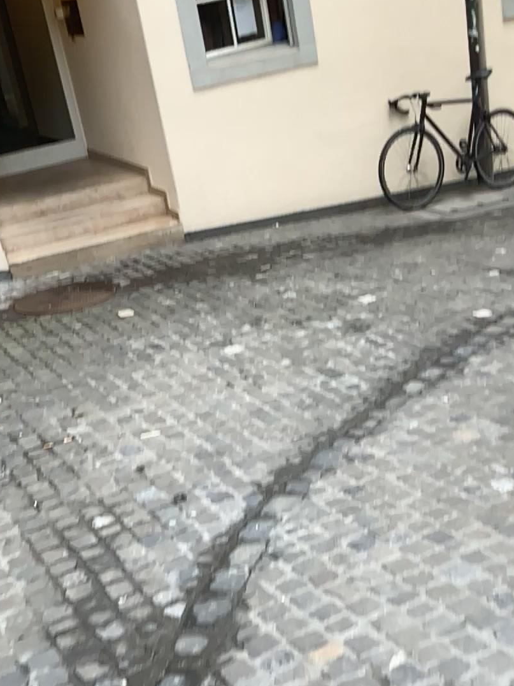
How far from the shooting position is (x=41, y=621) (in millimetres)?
3073

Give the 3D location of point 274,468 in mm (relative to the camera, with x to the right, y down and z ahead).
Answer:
(69, 478, 3868)

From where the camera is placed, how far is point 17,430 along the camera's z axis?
469 centimetres

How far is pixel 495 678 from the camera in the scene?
2.39m

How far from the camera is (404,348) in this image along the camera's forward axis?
477cm

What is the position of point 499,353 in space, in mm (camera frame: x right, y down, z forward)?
(1089, 46, 4518)

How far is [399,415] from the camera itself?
4.10m

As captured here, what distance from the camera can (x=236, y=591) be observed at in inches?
120

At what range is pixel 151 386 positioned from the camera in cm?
478

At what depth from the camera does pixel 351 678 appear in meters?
2.50

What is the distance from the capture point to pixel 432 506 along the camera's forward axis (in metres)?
3.44

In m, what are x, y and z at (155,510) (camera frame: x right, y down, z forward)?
(-0.37, 0.62, 3.72)
